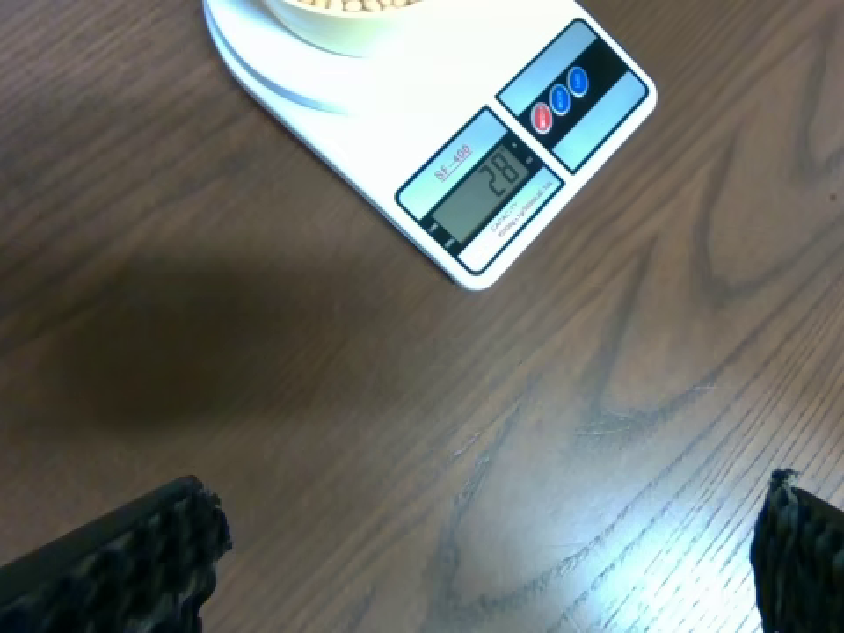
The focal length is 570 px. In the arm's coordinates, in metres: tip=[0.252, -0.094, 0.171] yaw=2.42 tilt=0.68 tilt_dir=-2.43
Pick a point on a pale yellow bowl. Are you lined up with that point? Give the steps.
Pale yellow bowl: at (354, 34)
Where the gripper would land, going straight down: (448, 468)
Offset right in the picture ≈ -0.046 m
Offset up in the picture ≈ 0.177 m
Picture right, in the arm's axes = (cos(yaw), sin(yaw)) = (cos(2.42), sin(2.42)) = (-0.751, 0.661)
Picture up, in the arm's axes = (-sin(yaw), cos(yaw)) = (-0.661, -0.751)
Move = offset right × picture right + offset up × picture up = -0.046 × (-0.751, 0.661) + 0.177 × (-0.661, -0.751) = (-0.082, -0.163) m
New position = tip + move = (0.252, -0.094) + (-0.082, -0.163) = (0.170, -0.257) m
Distance to move = √((-0.082)² + (-0.163)²) = 0.182 m
Lined up (within 0.02 m)? 0.182 ≥ 0.02, so no
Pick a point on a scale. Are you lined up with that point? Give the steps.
Scale: at (472, 122)
Where the gripper would land, going straight down: (448, 468)
Offset right in the picture ≈ 0.006 m
Offset up in the picture ≈ 0.165 m
Picture right, in the arm's axes = (cos(yaw), sin(yaw)) = (cos(2.42), sin(2.42)) = (-0.751, 0.661)
Picture up, in the arm's axes = (-sin(yaw), cos(yaw)) = (-0.661, -0.751)
Move = offset right × picture right + offset up × picture up = 0.006 × (-0.751, 0.661) + 0.165 × (-0.661, -0.751) = (-0.114, -0.120) m
New position = tip + move = (0.252, -0.094) + (-0.114, -0.120) = (0.138, -0.214) m
Distance to move = √((-0.114)² + (-0.120)²) = 0.166 m
Lined up (within 0.02 m)? 0.166 ≥ 0.02, so no
